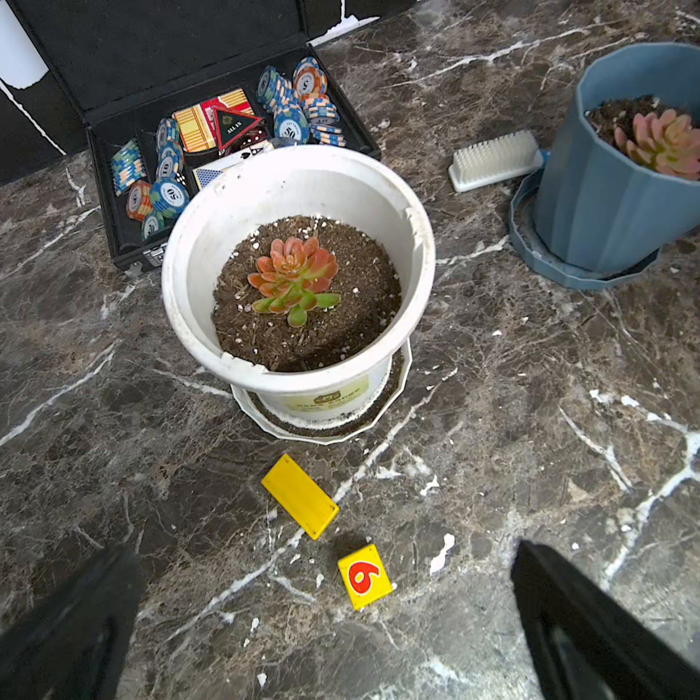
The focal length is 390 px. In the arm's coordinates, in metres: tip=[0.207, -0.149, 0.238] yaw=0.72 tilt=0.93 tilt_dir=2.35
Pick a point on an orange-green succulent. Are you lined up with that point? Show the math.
Orange-green succulent: at (294, 281)
Going straight down, the gripper lands at: (347, 551)
Offset right in the picture ≈ -0.027 m
Offset up in the picture ≈ 0.149 m
Picture right, in the arm's axes = (cos(yaw), sin(yaw)) = (cos(0.72), sin(0.72)) = (0.752, 0.659)
Picture up, in the arm's axes = (-sin(yaw), cos(yaw)) = (-0.659, 0.752)
Move = offset right × picture right + offset up × picture up = -0.027 × (0.752, 0.659) + 0.149 × (-0.659, 0.752) = (-0.118, 0.094) m
Goal = tip + move = (0.207, -0.149) + (-0.118, 0.094) = (0.089, -0.055) m
Distance to move = √((-0.118)² + 0.094²) = 0.151 m
Lined up (within 0.02 m)? 0.151 ≥ 0.02, so no
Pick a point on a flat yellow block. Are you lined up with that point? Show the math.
Flat yellow block: at (300, 497)
Going straight down, the gripper lands at: (347, 551)
Offset right in the picture ≈ -0.035 m
Offset up in the picture ≈ 0.035 m
Picture right, in the arm's axes = (cos(yaw), sin(yaw)) = (cos(0.72), sin(0.72)) = (0.752, 0.659)
Picture up, in the arm's axes = (-sin(yaw), cos(yaw)) = (-0.659, 0.752)
Move = offset right × picture right + offset up × picture up = -0.035 × (0.752, 0.659) + 0.035 × (-0.659, 0.752) = (-0.049, 0.003) m
Goal = tip + move = (0.207, -0.149) + (-0.049, 0.003) = (0.158, -0.146) m
Distance to move = √((-0.049)² + 0.003²) = 0.049 m
Lined up (within 0.02 m)? 0.049 ≥ 0.02, so no
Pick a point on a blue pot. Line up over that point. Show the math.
Blue pot: at (624, 199)
Going straight down, the gripper lands at: (347, 551)
Offset right in the picture ≈ 0.204 m
Offset up in the picture ≈ 0.207 m
Picture right, in the arm's axes = (cos(yaw), sin(yaw)) = (cos(0.72), sin(0.72)) = (0.752, 0.659)
Picture up, in the arm's axes = (-sin(yaw), cos(yaw)) = (-0.659, 0.752)
Move = offset right × picture right + offset up × picture up = 0.204 × (0.752, 0.659) + 0.207 × (-0.659, 0.752) = (0.017, 0.290) m
Goal = tip + move = (0.207, -0.149) + (0.017, 0.290) = (0.224, 0.141) m
Distance to move = √(0.017² + 0.290²) = 0.290 m
Lined up already (within 0.02 m)? 0.290 ≥ 0.02, so no
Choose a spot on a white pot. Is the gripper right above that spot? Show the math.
White pot: at (198, 255)
Going straight down, the gripper lands at: (347, 551)
Offset right in the picture ≈ -0.091 m
Offset up in the picture ≈ 0.165 m
Picture right, in the arm's axes = (cos(yaw), sin(yaw)) = (cos(0.72), sin(0.72)) = (0.752, 0.659)
Picture up, in the arm's axes = (-sin(yaw), cos(yaw)) = (-0.659, 0.752)
Move = offset right × picture right + offset up × picture up = -0.091 × (0.752, 0.659) + 0.165 × (-0.659, 0.752) = (-0.177, 0.064) m
Goal = tip + move = (0.207, -0.149) + (-0.177, 0.064) = (0.030, -0.085) m
Distance to move = √((-0.177)² + 0.064²) = 0.188 m
Lined up (within 0.02 m)? 0.188 ≥ 0.02, so no
